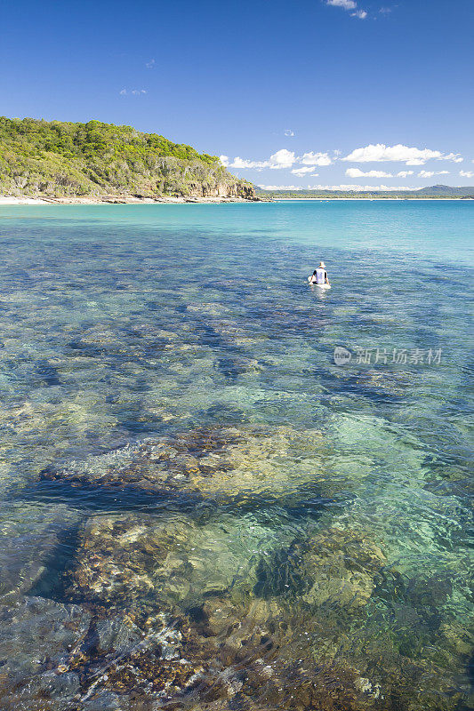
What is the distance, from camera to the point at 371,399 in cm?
1106

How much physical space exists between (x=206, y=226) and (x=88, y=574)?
76.7 m

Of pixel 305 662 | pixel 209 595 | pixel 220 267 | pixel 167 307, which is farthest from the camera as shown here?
pixel 220 267

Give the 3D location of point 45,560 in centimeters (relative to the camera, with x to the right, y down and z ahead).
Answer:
(-267, 286, 582)

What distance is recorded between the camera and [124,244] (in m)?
46.7

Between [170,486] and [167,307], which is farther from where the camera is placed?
[167,307]

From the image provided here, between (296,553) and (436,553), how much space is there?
2.07 m

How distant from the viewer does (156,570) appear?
5691mm

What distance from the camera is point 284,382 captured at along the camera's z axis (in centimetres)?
1205

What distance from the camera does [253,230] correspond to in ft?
235

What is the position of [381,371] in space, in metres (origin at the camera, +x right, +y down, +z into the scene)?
(4.53, 0.51, 13.04)

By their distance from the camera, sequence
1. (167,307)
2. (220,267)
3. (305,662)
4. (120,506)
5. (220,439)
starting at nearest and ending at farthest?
1. (305,662)
2. (120,506)
3. (220,439)
4. (167,307)
5. (220,267)

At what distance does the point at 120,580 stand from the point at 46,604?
89cm

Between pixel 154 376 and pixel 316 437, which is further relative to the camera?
pixel 154 376

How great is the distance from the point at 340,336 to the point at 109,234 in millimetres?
50133

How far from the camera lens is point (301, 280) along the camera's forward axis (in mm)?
28031

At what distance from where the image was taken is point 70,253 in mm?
38344

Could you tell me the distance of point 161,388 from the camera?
1148 cm

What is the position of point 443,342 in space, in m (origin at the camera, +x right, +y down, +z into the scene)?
(7.82, -0.49, 15.80)

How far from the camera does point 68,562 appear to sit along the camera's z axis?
579 centimetres

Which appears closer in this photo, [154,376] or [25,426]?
[25,426]

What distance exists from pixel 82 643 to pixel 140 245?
45.2 meters

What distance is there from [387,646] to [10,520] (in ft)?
18.6
